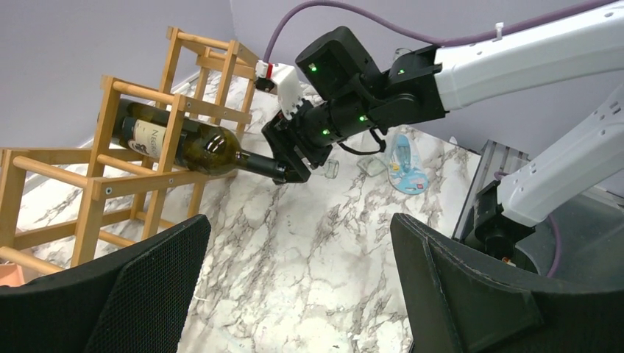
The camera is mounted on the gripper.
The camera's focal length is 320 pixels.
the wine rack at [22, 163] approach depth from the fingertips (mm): 150
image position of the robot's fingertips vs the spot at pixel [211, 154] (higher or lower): lower
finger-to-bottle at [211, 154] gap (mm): 327
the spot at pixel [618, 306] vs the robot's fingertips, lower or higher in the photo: lower
